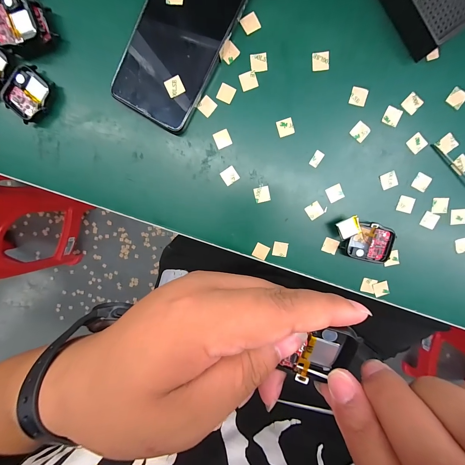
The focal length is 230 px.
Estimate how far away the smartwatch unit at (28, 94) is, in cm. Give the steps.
Endpoints: (9, 76), (46, 109)
Real size ≈ 4.9 cm
Size in the image = sqrt((46 - 9)^2 + (109 - 76)^2) = 50 px
Distance from the camera = focal length * real size / size in the image = 230 * 4.9 / 50 = 22.5 cm
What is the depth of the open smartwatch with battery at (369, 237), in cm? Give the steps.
Endpoints: (335, 224), (394, 241)
Real size ≈ 6.2 cm
Size in the image = sqrt((394 - 335)^2 + (241 - 224)^2) = 61 px
Distance from the camera = focal length * real size / size in the image = 230 * 6.2 / 61 = 23.4 cm
